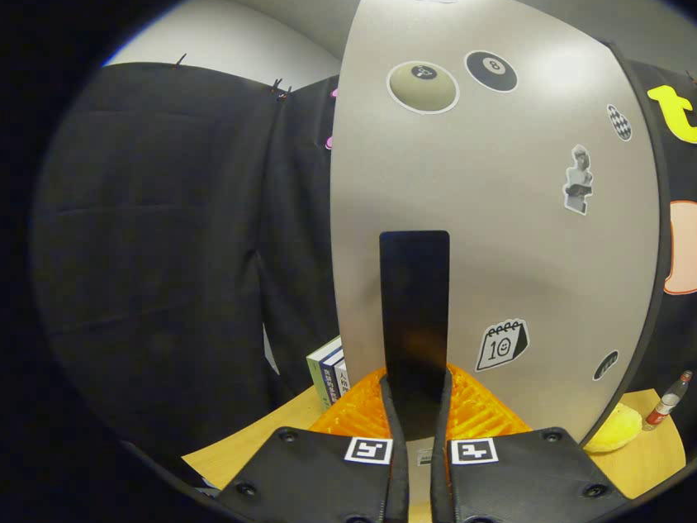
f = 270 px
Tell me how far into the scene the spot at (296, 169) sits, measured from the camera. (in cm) That's 85.7 centimetres.
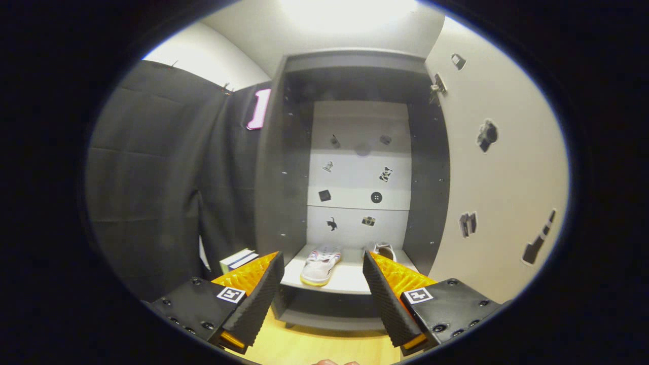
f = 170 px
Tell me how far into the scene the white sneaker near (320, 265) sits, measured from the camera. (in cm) That's 29.1 centimetres.
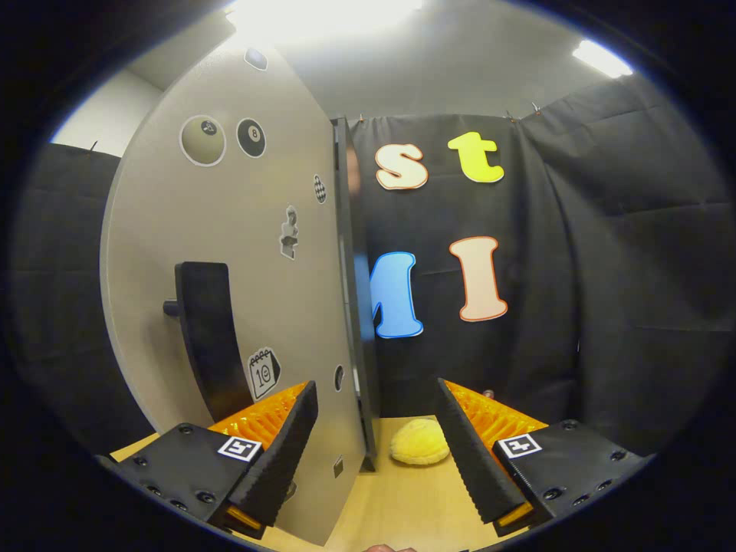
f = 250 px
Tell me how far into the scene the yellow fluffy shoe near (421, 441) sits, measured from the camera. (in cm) That's 48.0 centimetres.
